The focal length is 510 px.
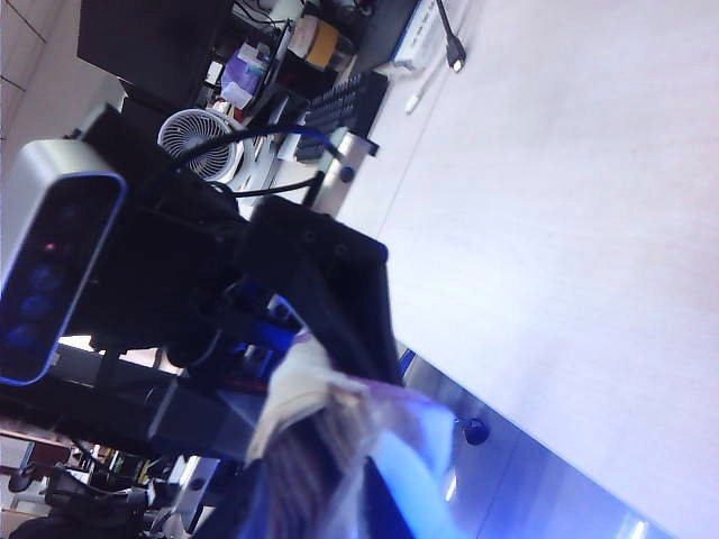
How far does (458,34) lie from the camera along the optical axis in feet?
2.014

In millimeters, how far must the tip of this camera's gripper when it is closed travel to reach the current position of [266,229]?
98

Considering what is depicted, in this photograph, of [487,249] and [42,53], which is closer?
[487,249]

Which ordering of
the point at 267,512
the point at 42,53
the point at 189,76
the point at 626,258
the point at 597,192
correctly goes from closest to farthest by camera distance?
the point at 267,512, the point at 626,258, the point at 597,192, the point at 189,76, the point at 42,53

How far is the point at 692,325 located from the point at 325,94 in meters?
0.841

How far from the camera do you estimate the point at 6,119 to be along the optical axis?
477.0 cm

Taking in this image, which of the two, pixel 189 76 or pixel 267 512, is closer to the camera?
pixel 267 512

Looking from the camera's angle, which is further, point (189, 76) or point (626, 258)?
point (189, 76)

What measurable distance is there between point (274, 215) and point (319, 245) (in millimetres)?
21

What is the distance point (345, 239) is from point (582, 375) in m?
0.167

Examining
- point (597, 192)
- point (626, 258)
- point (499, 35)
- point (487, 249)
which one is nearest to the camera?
point (626, 258)

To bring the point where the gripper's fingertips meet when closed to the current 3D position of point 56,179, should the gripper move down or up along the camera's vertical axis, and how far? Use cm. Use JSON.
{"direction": "up", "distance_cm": 6.2}

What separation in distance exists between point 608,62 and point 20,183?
36.3cm

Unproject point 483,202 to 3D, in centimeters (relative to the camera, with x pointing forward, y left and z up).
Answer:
(43.2, -9.9, 5.5)

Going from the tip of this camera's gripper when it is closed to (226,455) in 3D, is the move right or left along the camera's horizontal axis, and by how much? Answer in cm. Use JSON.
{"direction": "left", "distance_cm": 3.8}

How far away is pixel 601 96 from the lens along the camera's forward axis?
1.157 feet

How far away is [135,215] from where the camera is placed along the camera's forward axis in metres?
0.184

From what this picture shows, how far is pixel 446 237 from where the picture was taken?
46.3 cm

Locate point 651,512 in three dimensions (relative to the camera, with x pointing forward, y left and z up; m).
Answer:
(0.223, -0.124, -0.106)

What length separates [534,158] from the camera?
39.4cm

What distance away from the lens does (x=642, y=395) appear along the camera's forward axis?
247mm

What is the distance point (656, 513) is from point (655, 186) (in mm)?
168

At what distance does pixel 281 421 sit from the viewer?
10.0 cm

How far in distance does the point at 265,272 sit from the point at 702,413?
19.4 centimetres

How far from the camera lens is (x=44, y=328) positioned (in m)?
0.159

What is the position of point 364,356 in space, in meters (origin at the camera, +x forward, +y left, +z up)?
(0.152, 0.000, -0.026)

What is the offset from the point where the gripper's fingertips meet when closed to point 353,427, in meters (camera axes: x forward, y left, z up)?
(0.005, -0.006, 0.006)
